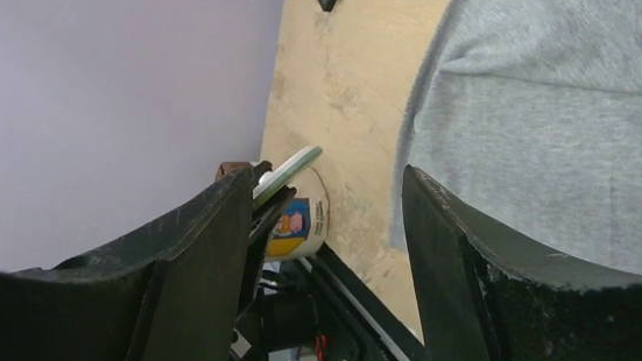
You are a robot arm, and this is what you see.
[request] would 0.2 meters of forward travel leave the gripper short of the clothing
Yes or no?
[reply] No.
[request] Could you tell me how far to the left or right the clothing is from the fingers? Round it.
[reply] Right: 0.15 meters.
